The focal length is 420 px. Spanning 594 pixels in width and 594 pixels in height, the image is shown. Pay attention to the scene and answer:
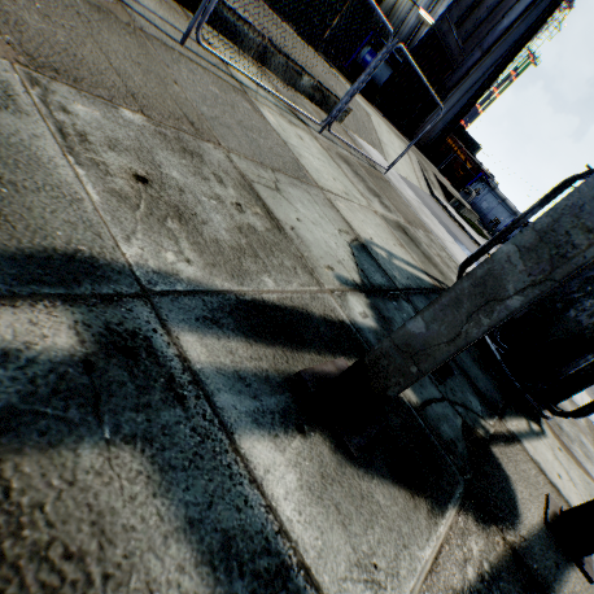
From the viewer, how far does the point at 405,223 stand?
30.4 feet

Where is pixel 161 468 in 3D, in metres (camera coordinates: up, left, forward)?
(-0.67, 0.52, 1.56)

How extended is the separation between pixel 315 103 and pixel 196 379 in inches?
433

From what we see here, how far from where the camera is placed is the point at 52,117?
2.69m

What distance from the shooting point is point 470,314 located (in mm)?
2154

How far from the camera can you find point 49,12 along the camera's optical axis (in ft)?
12.2

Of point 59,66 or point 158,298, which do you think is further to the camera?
point 59,66

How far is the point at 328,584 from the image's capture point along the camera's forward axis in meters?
1.69

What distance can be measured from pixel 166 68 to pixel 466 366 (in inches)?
198

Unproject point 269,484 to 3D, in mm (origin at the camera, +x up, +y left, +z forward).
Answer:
(-869, 128, 1849)

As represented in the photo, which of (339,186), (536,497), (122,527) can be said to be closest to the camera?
(122,527)

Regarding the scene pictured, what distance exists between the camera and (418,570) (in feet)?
6.95

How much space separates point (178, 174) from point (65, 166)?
996 millimetres

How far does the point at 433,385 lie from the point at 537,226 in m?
2.41

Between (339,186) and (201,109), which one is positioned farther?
(339,186)

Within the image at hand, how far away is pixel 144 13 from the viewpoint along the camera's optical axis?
5761 mm

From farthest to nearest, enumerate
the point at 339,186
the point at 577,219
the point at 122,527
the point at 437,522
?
the point at 339,186, the point at 437,522, the point at 577,219, the point at 122,527

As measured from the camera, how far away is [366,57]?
3062 cm

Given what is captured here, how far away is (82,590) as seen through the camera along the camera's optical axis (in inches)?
44.9

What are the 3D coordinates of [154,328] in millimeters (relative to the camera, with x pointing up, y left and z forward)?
(-163, 695, 2045)

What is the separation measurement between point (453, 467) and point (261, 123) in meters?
5.18

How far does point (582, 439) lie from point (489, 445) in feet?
16.1

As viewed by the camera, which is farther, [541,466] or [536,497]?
[541,466]
